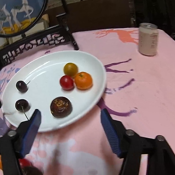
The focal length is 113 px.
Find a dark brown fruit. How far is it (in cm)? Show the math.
Location: (61, 107)
Opposite edges: (50, 110), (71, 104)
Apparent span = √((71 − 50)² + (110 − 104)²) = 22 px
True span ≈ 3.9 cm
Distance = focal length × true span ÷ apparent span = 113 × 3.9 ÷ 22 = 20.0 cm
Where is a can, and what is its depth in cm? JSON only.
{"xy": [148, 39], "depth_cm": 24.1}
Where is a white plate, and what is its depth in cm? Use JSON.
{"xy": [43, 70], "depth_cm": 33.0}
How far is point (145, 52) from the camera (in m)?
0.272
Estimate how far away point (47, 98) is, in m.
0.248
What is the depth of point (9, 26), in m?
0.362
